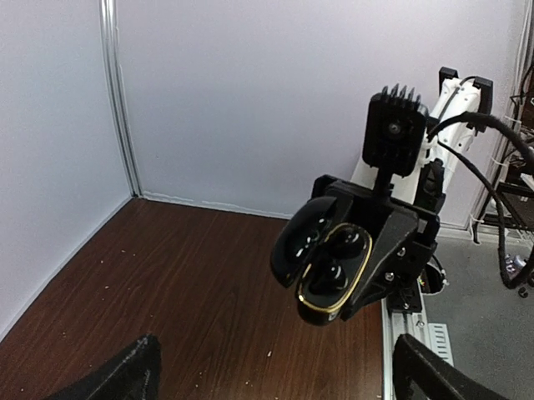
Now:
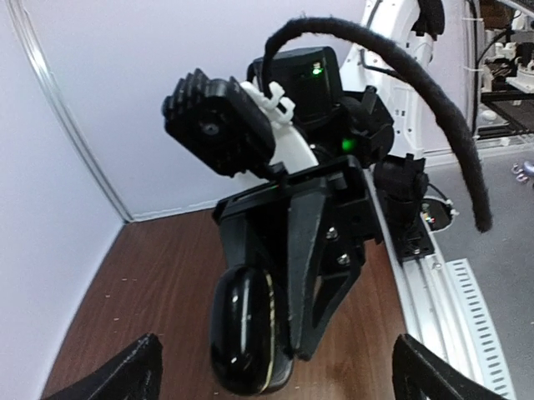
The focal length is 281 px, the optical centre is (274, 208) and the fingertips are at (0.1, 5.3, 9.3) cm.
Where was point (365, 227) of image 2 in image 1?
[412, 267]
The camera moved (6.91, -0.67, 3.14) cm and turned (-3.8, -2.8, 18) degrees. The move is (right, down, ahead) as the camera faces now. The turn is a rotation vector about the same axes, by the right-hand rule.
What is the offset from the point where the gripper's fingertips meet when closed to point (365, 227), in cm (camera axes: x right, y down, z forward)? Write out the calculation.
Same point in image 1: (412, 267)
Lens distortion: too large to triangulate
Estimated depth: about 16.0 cm
Right of the camera: about 5.4 cm
Down from the camera: about 1.1 cm
From the fingertips = (right, down, depth) - fingertips = (5.4, 1.1, 16.0) - (0.1, 5.3, 9.3) = (5.3, -4.2, 6.7) cm
Is that point where the fingertips would close? no
